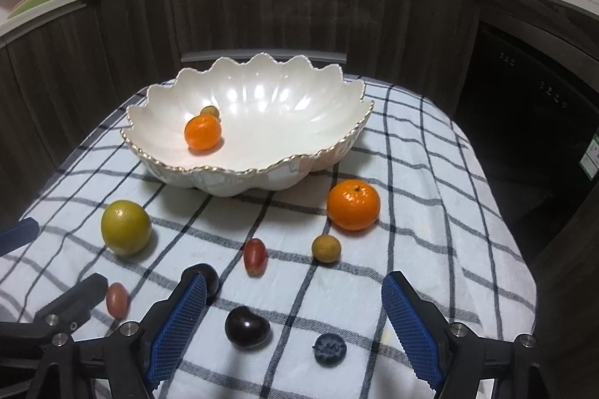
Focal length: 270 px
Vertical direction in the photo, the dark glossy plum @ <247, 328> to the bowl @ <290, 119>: up.
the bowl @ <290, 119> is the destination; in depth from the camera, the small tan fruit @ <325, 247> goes farther
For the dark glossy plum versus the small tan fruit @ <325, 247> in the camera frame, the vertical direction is down.
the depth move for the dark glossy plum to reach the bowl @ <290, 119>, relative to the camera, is farther
